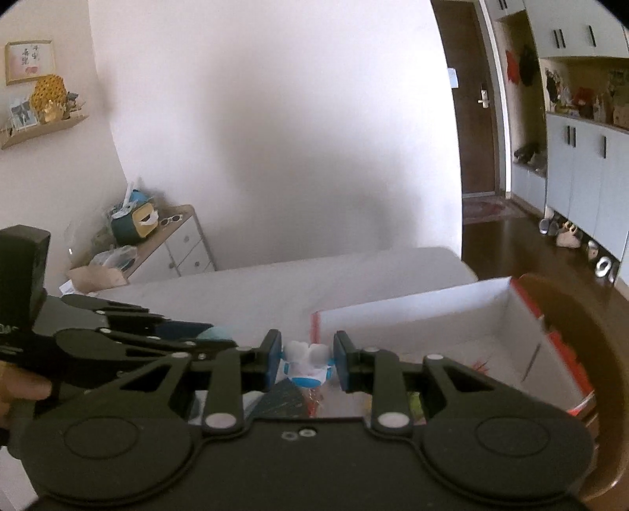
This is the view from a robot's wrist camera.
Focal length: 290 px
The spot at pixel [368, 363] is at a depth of 3.9 inches.
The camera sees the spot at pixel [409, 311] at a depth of 14.0 inches.
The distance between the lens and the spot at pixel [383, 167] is 45.9 inches.
